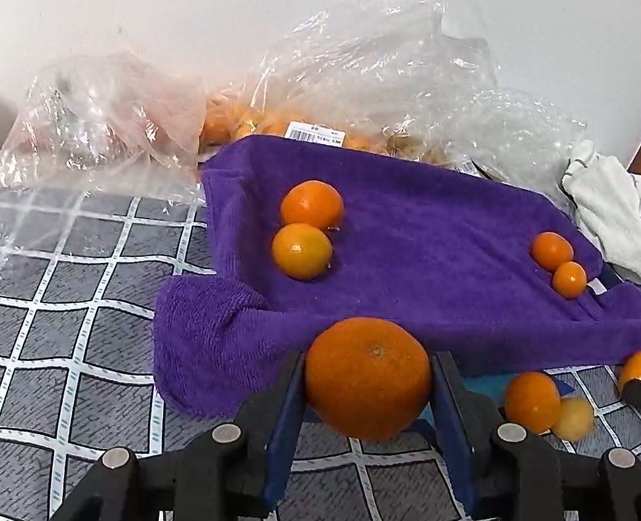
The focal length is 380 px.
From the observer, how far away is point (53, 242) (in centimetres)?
20.1

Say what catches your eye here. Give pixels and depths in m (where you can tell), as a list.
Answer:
- grey checked bedcover (35,342)
- purple towel (423,243): 0.295 m

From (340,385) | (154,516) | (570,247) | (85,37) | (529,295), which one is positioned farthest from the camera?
(85,37)

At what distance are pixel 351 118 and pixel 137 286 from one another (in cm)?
29.8

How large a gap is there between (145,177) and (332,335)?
21.1cm

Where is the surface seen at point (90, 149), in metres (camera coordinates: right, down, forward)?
(-0.178, -0.083, 0.241)

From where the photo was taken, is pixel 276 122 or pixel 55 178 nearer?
pixel 55 178

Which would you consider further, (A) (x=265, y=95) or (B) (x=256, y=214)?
(A) (x=265, y=95)

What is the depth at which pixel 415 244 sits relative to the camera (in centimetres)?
29.0

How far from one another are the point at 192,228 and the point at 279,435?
0.618 feet

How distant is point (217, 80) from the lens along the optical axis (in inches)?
15.14

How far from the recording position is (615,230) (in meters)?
0.350

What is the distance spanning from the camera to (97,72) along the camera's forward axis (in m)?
0.258

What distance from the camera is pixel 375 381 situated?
10.0cm

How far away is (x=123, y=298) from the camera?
0.601ft

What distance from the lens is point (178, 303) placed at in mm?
149

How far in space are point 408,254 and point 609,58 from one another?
51.4 cm

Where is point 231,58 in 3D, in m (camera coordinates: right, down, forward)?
(-0.107, -0.227, 0.380)
